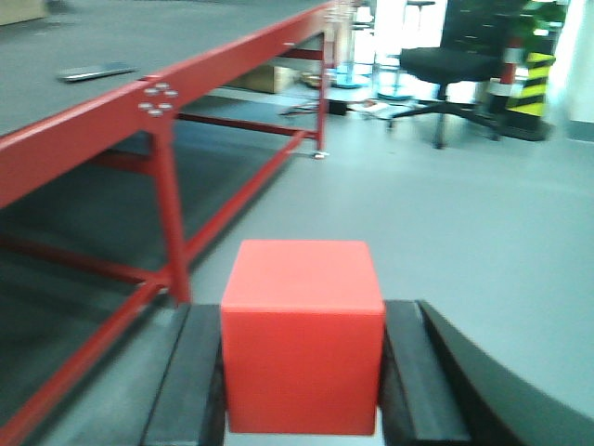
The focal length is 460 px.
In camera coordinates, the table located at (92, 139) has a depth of 0.95 meters.
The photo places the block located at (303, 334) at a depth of 0.09 meters.
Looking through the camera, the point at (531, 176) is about 2.28 meters away.
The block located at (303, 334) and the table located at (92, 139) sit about 0.97 meters from each other.
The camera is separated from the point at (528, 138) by 2.67 meters.
